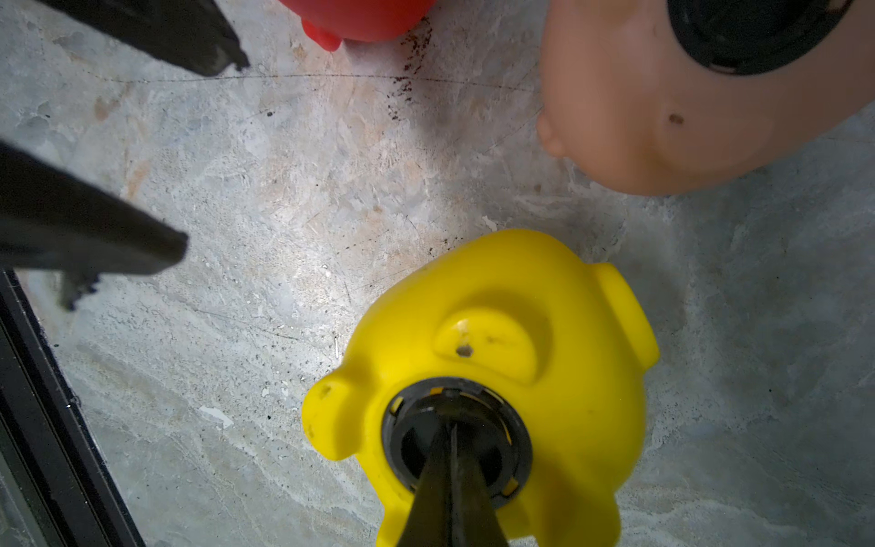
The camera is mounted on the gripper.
The three-part move needed to put the fingertips on the yellow piggy bank @ (582, 378) is 4 centimeters to the right, 2 centimeters up and 0 centimeters forward.
The distance between the lens and the black plug @ (403, 441) is 9 centimeters.
